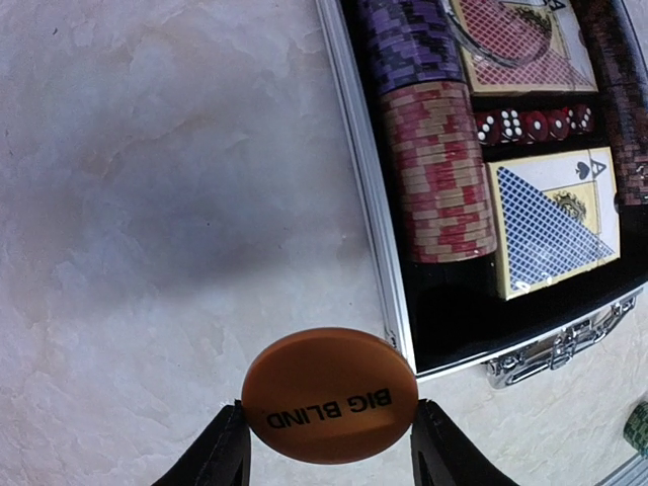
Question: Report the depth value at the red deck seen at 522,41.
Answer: It's 5.4 in away.

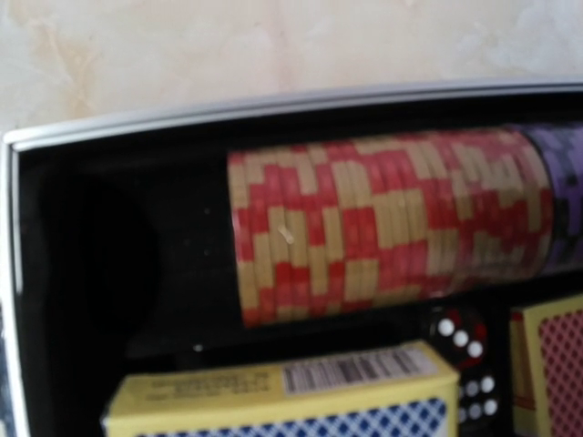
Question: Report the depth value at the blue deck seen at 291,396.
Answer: It's 3.0 in away.

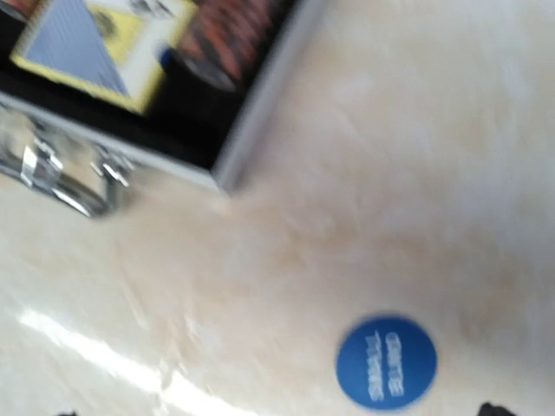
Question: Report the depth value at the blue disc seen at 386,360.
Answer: It's 7.8 in away.

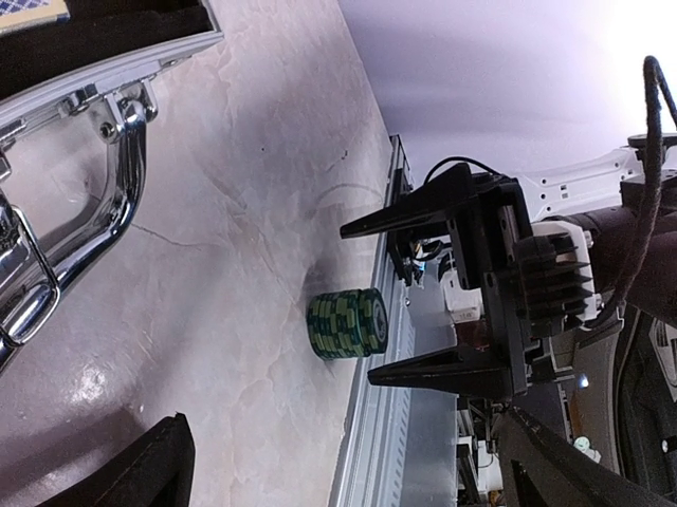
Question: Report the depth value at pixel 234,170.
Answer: It's 6.6 in away.

